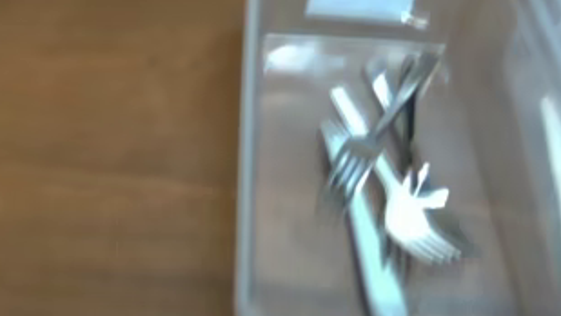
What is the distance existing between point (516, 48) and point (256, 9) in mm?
191

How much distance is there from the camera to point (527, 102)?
0.43 meters

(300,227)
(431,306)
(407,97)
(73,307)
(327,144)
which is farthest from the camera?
(407,97)

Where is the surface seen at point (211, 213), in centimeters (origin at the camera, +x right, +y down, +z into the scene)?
(-4.6, 3.6, 38.3)

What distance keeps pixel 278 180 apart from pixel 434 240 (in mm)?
107

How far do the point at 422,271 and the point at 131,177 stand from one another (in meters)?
0.20

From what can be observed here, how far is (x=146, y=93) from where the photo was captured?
444 mm

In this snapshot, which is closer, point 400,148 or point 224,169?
point 224,169

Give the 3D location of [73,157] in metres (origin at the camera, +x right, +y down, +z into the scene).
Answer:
(-0.145, -0.001, 0.398)

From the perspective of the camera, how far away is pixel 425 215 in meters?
0.41

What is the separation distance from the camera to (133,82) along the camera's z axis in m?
0.45

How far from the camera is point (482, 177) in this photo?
431 millimetres

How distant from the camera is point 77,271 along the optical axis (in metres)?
0.34

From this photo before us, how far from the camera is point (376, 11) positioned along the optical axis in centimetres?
48.0

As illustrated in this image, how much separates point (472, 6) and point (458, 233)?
186 millimetres

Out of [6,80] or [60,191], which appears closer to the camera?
[60,191]

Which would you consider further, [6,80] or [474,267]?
[6,80]

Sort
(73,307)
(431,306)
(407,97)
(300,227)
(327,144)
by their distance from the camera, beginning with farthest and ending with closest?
(407,97), (327,144), (300,227), (431,306), (73,307)

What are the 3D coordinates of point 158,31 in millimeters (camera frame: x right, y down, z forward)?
(-103, -106, 492)

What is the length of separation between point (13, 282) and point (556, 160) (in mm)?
342

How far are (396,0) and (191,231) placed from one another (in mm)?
243

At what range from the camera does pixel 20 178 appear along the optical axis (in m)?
0.38

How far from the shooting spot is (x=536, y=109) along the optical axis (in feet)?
1.38
